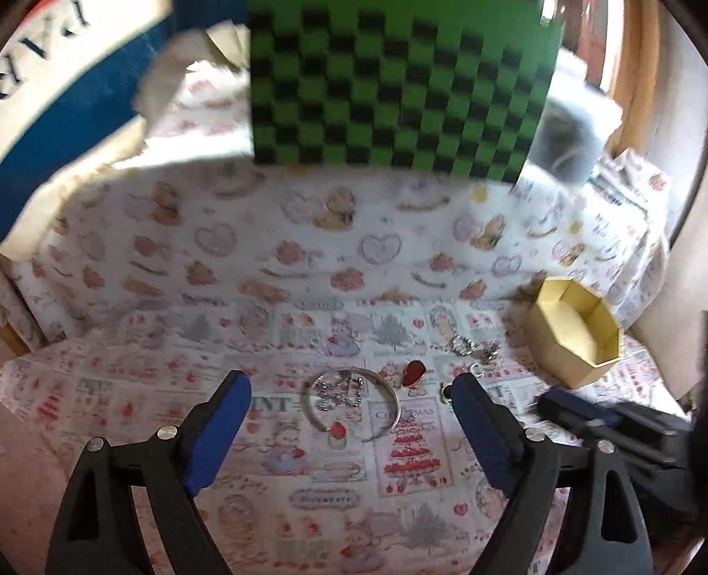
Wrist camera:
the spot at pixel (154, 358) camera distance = 19.9 cm.
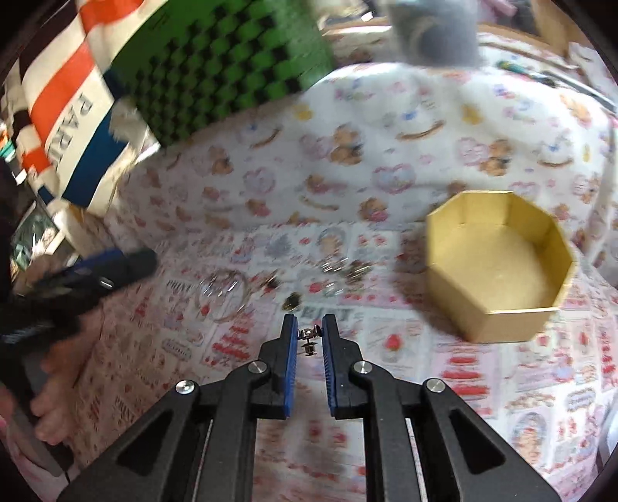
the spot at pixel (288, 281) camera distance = 21.3 cm.
